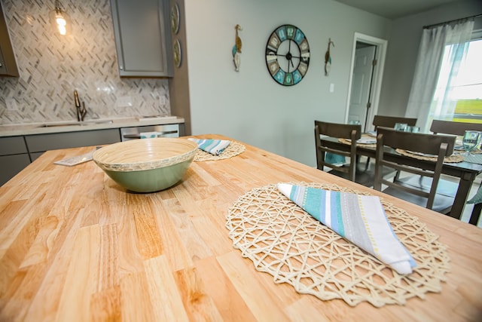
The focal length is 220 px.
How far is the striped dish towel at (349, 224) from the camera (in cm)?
50.1
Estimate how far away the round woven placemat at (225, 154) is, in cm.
112.2
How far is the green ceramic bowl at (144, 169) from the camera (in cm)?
69.3
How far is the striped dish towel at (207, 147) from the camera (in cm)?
118.9
